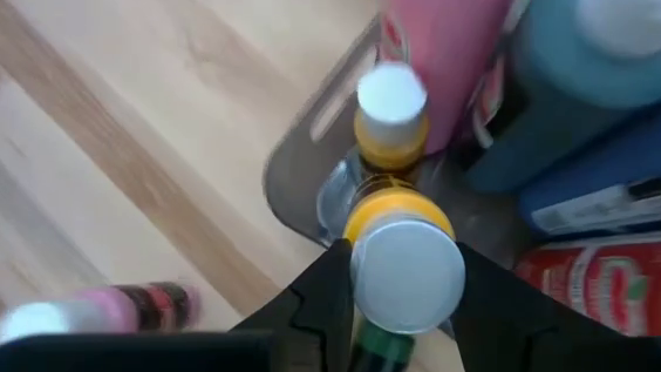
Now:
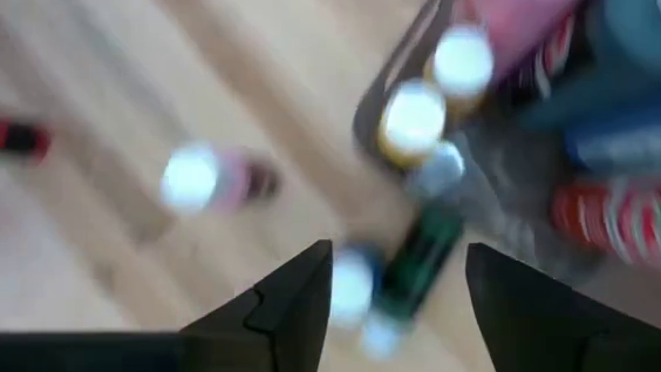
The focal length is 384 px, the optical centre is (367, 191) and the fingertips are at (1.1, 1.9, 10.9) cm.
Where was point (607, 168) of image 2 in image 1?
[569, 230]
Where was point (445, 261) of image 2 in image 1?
out of view
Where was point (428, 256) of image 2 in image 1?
out of view
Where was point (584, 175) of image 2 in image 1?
[547, 239]
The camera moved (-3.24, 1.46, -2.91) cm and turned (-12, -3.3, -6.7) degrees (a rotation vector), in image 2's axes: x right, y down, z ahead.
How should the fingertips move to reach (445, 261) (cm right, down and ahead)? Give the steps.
Match in image 1: out of view, so can't triangulate
Depth by eye ~ 24.0 cm
Right of the camera = (x - centre x) * depth / focal length = (445 - 367) * 24.0 / 384 = 4.9 cm
Down from the camera = (y - centre y) * depth / focal length = (261 - 191) * 24.0 / 384 = 4.4 cm
From the fingertips = (right, down, depth) - fingertips = (4.9, 4.4, 24.0) - (1.1, 1.9, 10.9) = (3.8, 2.5, 13.1) cm
Between the fingers? no
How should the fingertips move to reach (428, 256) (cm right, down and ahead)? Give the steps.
Match in image 1: out of view, so can't triangulate
Depth by eye ~ 23.7 cm
Right of the camera = (x - centre x) * depth / focal length = (428 - 367) * 23.7 / 384 = 3.8 cm
Down from the camera = (y - centre y) * depth / focal length = (256 - 191) * 23.7 / 384 = 4.0 cm
From the fingertips = (right, down, depth) - fingertips = (3.8, 4.0, 23.7) - (1.1, 1.9, 10.9) = (2.7, 2.1, 12.8) cm
Between the fingers? no
